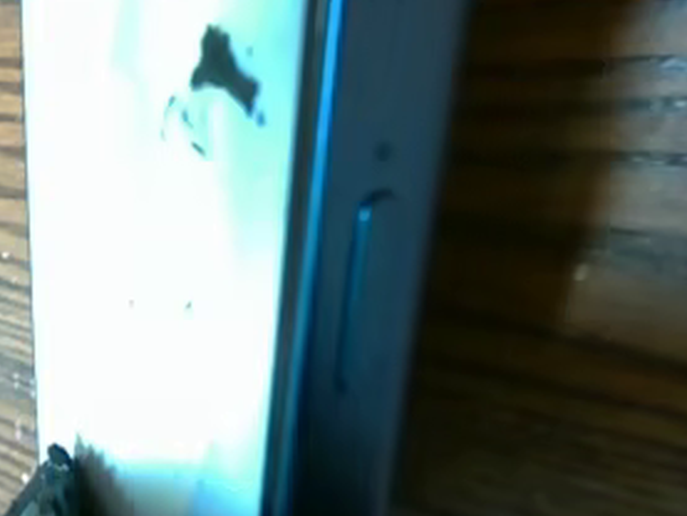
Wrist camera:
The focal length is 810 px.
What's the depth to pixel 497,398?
8.7 cm.
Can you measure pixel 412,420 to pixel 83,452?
3.7 cm.
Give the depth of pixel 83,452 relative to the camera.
8.8 cm.
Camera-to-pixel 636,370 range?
7.9 cm.
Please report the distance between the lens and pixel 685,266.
7.4 cm.
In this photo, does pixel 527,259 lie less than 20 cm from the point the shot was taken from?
Yes.
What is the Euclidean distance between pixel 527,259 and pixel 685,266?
1.3 cm.
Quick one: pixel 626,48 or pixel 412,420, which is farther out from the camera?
Pixel 412,420.
